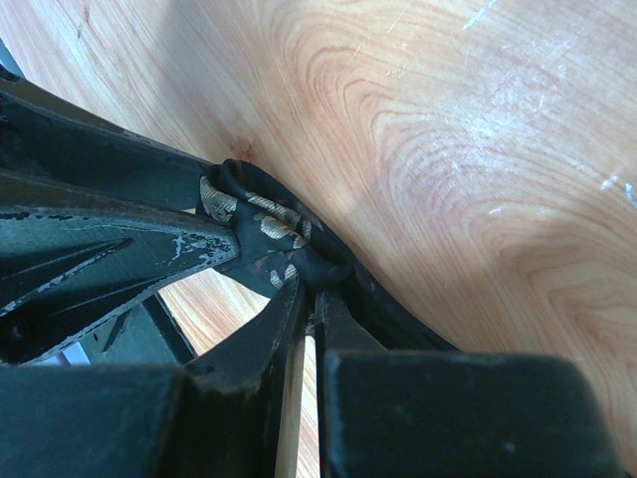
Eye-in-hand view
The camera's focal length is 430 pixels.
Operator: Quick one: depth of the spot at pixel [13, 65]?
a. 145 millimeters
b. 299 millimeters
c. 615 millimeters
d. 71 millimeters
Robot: b
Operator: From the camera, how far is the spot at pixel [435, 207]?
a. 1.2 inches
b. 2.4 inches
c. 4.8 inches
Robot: c
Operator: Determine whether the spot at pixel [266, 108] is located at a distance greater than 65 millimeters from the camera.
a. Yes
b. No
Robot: a
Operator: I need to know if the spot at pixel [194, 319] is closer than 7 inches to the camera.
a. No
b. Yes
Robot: a
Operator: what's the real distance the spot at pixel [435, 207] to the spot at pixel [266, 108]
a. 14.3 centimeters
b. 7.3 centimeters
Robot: b
